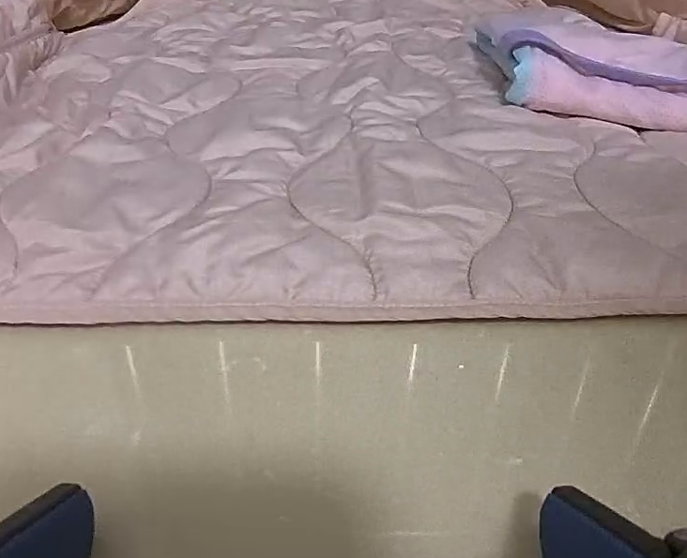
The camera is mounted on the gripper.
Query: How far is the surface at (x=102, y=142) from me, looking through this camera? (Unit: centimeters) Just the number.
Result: 29.6
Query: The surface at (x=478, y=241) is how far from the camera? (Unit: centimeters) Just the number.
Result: 24.4
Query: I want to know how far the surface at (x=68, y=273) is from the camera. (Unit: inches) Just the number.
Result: 8.6
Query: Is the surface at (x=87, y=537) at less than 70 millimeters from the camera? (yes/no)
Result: No
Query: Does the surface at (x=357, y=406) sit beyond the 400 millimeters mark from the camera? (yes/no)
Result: No
